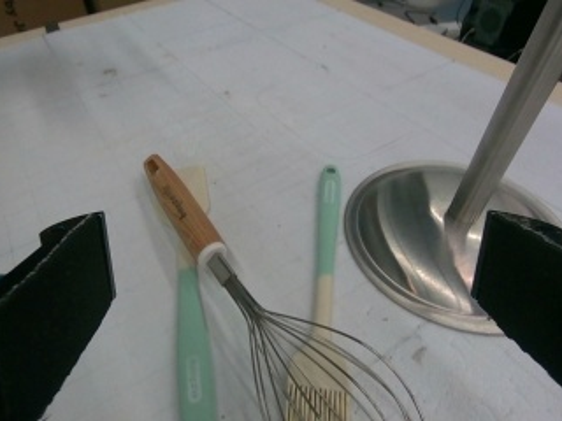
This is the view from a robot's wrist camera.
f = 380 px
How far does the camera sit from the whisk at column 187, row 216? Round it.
10 in
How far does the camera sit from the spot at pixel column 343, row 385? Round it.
8 in
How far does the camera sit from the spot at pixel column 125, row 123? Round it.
14 in
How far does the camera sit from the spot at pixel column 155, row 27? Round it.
21 in
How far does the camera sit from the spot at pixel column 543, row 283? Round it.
3 in
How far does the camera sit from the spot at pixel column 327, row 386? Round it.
8 in
